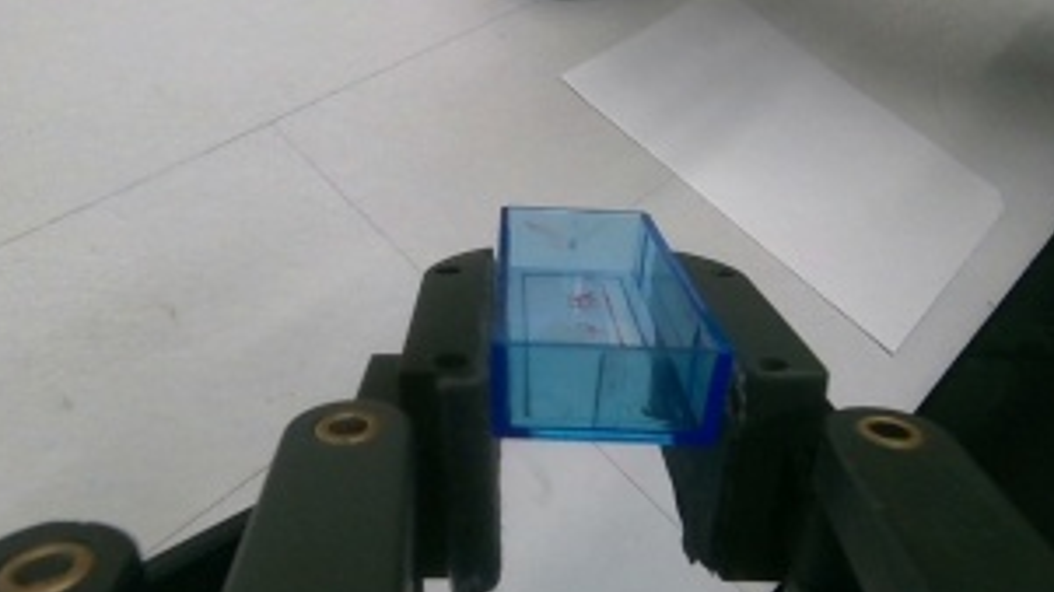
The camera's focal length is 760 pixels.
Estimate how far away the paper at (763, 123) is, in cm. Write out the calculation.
Physical span ≈ 14.7 cm
Edges: (648, 29), (951, 277)
Span in the image = sqrt((951 - 648)^2 + (277 - 29)^2) = 392 px
Depth = focal length * physical span / span in the image = 760 * 14.7 / 392 = 28.5 cm
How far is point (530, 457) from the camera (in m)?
0.20
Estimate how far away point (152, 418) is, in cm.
18.2
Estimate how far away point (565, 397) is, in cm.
9.1
